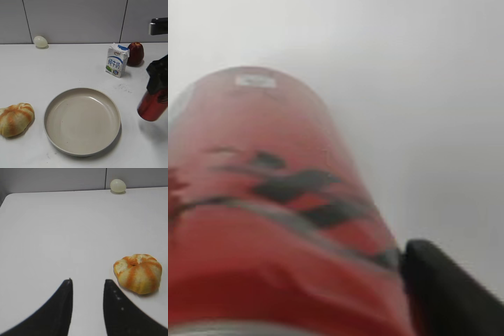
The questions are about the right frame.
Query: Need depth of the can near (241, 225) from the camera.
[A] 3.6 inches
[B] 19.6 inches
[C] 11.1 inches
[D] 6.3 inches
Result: A
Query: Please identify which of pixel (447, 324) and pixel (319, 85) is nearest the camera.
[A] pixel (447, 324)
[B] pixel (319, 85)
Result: A
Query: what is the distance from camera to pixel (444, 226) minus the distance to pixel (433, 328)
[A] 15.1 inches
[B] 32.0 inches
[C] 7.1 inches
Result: C
